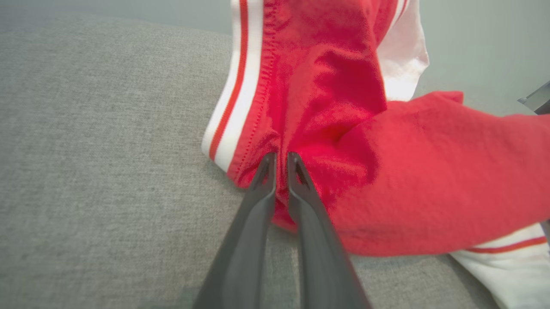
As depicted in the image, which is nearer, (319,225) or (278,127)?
(319,225)

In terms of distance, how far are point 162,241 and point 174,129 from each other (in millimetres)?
65

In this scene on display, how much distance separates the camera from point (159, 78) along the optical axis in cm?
15.1

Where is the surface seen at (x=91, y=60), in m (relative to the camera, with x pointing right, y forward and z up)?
(-0.132, 0.146, 0.064)

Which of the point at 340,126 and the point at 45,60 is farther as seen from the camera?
the point at 45,60

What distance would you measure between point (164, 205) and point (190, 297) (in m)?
0.042

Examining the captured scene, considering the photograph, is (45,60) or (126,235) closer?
(126,235)

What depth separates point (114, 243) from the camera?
0.086 meters

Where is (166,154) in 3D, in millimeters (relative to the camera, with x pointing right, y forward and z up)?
(-60, 116, -3)

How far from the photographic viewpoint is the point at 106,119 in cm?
11.9

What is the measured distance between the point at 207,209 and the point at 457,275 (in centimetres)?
14.9

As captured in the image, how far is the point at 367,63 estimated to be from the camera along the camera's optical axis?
99 millimetres

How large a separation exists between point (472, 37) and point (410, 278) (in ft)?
2.615

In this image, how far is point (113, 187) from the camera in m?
0.099

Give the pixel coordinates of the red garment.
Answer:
[343,128]

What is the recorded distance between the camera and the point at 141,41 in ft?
0.577

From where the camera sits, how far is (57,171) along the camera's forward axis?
0.316ft

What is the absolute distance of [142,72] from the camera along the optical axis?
0.151m
